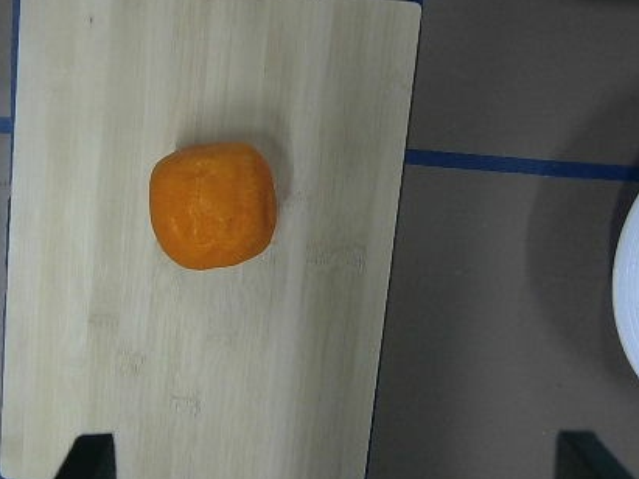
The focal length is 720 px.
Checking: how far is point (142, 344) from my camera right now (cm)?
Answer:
Approximately 46.7 cm.
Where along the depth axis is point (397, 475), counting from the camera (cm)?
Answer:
It's about 51.1 cm away.
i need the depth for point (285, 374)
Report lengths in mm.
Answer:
The depth is 479 mm.
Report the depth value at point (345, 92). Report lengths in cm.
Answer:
Around 44.3 cm.
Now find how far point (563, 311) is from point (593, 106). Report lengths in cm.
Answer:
Around 13.6 cm.
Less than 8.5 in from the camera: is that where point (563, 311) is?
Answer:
nope
